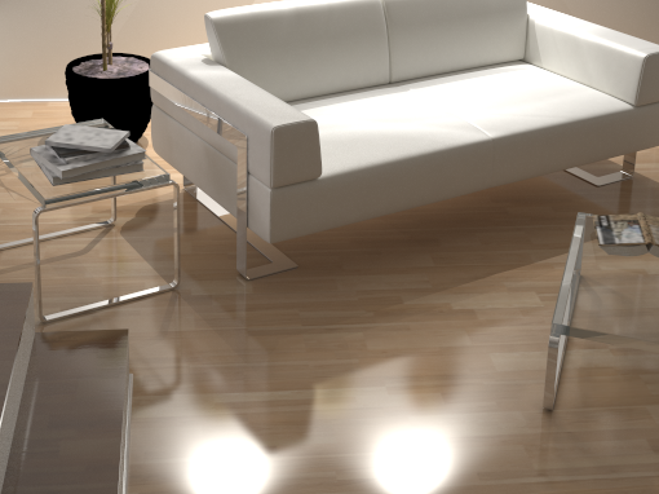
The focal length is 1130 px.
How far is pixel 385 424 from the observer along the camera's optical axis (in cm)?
309

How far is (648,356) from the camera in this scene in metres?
3.44

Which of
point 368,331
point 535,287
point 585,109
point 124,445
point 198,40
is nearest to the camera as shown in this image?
point 124,445

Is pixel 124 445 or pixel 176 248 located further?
pixel 176 248

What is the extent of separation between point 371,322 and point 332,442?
1.97 feet

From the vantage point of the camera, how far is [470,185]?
3.93m

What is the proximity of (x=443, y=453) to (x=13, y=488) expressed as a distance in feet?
3.47

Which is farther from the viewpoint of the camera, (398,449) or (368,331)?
(368,331)

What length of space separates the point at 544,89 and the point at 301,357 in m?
1.60

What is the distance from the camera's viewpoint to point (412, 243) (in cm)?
402

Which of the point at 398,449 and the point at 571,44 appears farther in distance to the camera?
the point at 571,44

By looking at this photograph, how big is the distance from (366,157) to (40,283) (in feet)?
3.59

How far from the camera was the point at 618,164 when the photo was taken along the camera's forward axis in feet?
15.5

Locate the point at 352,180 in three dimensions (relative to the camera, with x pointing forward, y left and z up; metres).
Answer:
(3.63, -0.07, 0.21)

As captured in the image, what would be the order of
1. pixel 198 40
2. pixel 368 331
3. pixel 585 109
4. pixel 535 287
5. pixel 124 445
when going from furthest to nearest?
pixel 198 40 → pixel 585 109 → pixel 535 287 → pixel 368 331 → pixel 124 445

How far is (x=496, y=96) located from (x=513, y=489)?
5.79ft

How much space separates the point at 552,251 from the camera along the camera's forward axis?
158 inches

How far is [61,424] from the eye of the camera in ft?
9.13

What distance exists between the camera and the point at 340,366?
10.9 ft

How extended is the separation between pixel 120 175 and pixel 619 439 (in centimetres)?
160

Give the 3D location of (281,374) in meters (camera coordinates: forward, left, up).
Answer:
(3.28, 0.14, -0.35)

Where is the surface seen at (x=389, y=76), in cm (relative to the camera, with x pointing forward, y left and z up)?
(433, -23, 65)

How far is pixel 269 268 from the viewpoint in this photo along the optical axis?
3.82 m
